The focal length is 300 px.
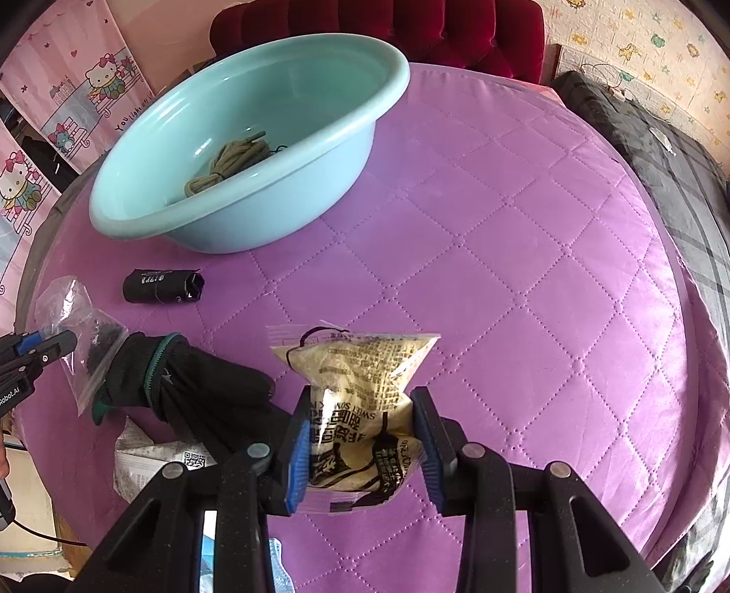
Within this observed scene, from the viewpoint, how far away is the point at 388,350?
11.1cm

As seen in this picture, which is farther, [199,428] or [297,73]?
[297,73]

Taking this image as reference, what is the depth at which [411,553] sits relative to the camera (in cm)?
11.7

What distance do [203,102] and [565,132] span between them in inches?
15.81

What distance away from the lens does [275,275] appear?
0.676ft

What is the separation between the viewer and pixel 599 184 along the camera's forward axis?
0.202 meters

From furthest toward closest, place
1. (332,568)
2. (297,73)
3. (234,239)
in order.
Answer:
(297,73)
(234,239)
(332,568)

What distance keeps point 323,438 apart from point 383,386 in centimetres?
2.9

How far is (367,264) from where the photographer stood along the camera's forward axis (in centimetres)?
19.8

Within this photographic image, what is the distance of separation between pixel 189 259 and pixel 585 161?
0.391m

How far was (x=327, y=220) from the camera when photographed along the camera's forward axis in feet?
0.724

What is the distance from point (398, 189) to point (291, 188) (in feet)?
0.324

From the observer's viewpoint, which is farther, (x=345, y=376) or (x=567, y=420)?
(x=567, y=420)

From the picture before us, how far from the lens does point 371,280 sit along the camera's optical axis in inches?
7.59

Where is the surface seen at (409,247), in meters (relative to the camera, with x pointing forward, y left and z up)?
(0.199, -0.030, 0.034)

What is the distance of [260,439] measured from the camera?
0.140 meters

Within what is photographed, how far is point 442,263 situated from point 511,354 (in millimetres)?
73

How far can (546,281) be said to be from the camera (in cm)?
17.3

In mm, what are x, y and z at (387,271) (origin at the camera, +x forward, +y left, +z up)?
(194, -14, 16)

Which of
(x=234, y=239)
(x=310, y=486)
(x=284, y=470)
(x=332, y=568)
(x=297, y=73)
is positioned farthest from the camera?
(x=297, y=73)

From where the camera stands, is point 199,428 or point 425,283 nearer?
point 199,428

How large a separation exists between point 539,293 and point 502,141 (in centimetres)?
16.4

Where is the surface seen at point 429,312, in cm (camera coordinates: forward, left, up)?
(17.7, -3.9, -1.0)
